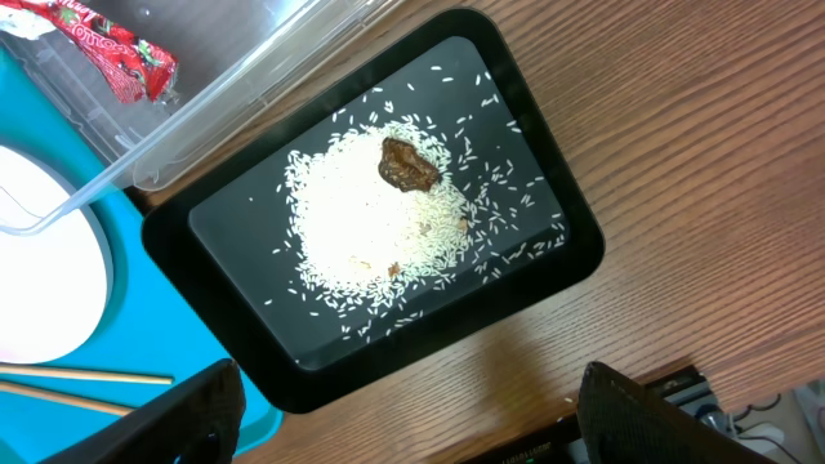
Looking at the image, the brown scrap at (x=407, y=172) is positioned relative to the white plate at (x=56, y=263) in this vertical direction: up.
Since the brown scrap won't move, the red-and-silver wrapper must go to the right in the image to meet it.
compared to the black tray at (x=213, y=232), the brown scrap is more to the right in this shot.
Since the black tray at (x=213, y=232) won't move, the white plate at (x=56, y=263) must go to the right in the image to meet it.
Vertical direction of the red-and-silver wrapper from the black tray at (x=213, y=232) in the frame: up
